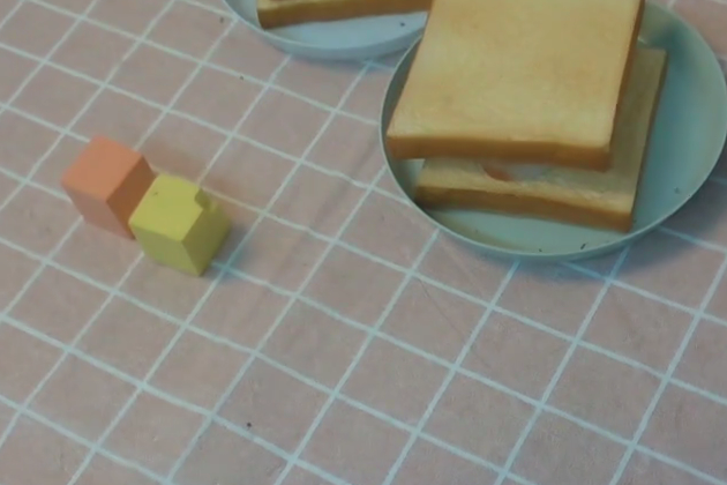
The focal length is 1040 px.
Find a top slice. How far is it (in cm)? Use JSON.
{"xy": [511, 92], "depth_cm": 54.5}
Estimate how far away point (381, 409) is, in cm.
52.5
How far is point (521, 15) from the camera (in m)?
0.57
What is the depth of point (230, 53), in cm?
65.1
